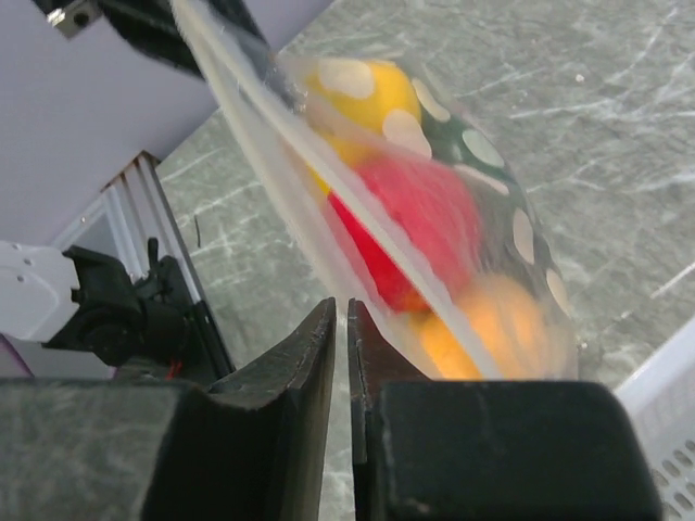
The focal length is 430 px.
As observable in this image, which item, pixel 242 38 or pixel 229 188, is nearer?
pixel 242 38

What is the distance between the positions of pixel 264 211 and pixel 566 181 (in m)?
0.312

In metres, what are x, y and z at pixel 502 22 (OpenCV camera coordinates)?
(0.150, -0.242, 0.434)

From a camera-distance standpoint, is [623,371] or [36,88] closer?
[623,371]

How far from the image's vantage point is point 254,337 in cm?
44.0

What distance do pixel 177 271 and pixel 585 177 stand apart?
0.443 m

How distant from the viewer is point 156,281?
506 mm

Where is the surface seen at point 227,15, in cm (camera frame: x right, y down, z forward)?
(-4.2, -7.9, 13.8)

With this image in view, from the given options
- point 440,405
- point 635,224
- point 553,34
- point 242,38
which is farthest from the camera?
point 553,34

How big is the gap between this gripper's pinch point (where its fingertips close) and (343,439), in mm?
258

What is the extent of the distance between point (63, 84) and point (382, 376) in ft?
1.973

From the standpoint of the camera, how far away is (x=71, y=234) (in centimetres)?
63.3

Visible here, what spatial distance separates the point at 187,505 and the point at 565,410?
0.113ft

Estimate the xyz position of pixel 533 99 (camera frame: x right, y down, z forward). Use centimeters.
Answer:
(16.5, -14.7, 39.3)

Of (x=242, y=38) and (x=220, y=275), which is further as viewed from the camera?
(x=220, y=275)

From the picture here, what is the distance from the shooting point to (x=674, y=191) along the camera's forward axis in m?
0.320

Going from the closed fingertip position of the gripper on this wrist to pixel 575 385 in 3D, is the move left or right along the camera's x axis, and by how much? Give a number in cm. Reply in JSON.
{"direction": "right", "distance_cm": 2.3}

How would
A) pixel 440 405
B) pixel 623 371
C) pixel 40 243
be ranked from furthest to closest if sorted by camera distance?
pixel 40 243 > pixel 623 371 > pixel 440 405

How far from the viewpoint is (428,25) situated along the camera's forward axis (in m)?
0.475

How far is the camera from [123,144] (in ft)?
1.977

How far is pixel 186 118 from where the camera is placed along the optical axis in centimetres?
61.9

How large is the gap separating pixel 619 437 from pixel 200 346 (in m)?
0.469

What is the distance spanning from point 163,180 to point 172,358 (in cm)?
26.3

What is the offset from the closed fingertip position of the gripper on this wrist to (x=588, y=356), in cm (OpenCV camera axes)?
(17.5, 5.4, 16.0)

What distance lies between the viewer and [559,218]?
0.349m

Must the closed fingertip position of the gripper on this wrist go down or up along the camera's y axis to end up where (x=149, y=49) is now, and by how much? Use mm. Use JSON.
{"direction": "up", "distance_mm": 102}

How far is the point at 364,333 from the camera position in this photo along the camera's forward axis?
0.355ft
